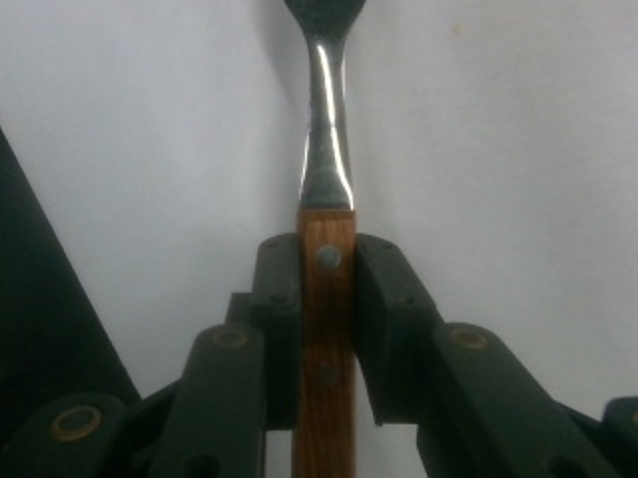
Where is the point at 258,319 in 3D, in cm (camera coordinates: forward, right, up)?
(7.1, -1.0, -1.3)

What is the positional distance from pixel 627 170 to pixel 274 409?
0.127 meters

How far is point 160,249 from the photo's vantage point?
4.78 inches

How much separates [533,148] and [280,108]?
0.245 feet

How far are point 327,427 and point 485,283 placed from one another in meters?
0.069

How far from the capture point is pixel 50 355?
0.396 feet

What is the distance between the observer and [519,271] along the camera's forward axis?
13.2cm

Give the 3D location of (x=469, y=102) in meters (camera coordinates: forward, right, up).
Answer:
(0.129, 0.043, 0.040)

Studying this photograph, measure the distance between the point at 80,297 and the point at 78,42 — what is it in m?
0.072

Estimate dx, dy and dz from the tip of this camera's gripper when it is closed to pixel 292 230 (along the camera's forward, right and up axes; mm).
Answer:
(12, -8, 9)

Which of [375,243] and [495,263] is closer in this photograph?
[375,243]

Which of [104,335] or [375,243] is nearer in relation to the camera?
[375,243]

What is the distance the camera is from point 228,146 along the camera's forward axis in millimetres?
122

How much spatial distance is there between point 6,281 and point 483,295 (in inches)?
5.49

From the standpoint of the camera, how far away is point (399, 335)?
0.071 m

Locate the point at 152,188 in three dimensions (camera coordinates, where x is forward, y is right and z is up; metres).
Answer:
(0.120, -0.048, 0.015)

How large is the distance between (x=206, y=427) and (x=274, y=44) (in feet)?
0.347

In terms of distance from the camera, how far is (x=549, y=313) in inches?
5.28

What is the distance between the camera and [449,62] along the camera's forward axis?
12.7 cm

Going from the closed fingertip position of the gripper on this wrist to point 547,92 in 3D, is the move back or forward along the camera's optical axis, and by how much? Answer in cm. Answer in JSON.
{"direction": "forward", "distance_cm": 1.8}

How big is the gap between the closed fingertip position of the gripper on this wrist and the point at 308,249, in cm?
2.5

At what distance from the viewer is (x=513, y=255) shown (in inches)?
5.20

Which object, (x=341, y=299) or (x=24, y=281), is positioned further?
(x=24, y=281)

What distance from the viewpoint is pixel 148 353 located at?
0.123 m

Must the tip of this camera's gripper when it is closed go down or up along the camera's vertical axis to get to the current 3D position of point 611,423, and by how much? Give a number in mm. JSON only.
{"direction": "down", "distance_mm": 17}
